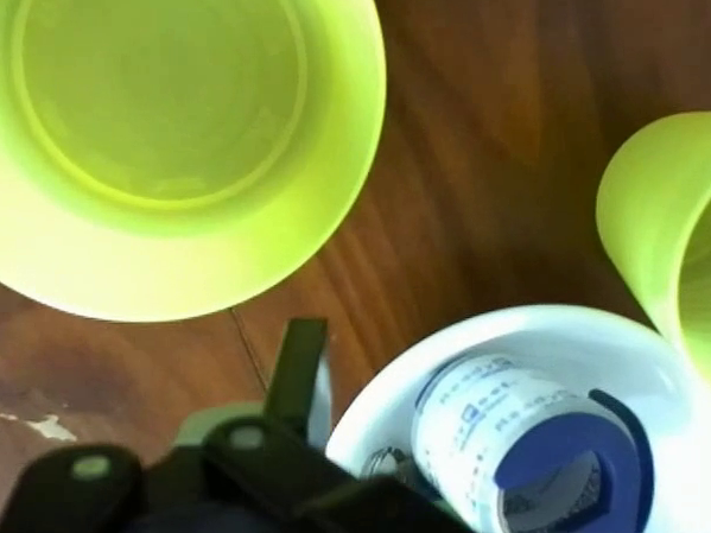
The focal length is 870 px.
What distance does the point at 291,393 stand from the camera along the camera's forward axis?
5.12 inches

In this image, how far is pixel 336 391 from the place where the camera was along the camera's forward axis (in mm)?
285

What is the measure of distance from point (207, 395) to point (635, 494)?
13.4 cm

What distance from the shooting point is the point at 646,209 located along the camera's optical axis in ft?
0.72

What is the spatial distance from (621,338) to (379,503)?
0.17 meters

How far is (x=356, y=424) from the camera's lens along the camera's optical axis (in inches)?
9.90

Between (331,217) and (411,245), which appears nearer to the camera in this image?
(331,217)

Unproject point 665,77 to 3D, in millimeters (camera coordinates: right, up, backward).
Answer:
(96, 59, -264)

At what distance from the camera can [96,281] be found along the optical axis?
0.753ft

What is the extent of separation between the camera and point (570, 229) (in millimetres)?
275

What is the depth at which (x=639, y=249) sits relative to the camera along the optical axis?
221 mm

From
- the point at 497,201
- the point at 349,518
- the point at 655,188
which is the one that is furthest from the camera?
the point at 497,201

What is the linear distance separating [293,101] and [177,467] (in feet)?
0.51

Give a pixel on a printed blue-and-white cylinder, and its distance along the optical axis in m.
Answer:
(468, 418), 0.244 m

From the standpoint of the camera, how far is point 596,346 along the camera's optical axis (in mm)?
253

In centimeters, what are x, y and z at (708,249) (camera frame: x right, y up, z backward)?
(11.6, 0.5, -28.0)

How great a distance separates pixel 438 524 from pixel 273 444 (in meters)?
0.03

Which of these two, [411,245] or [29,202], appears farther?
[411,245]
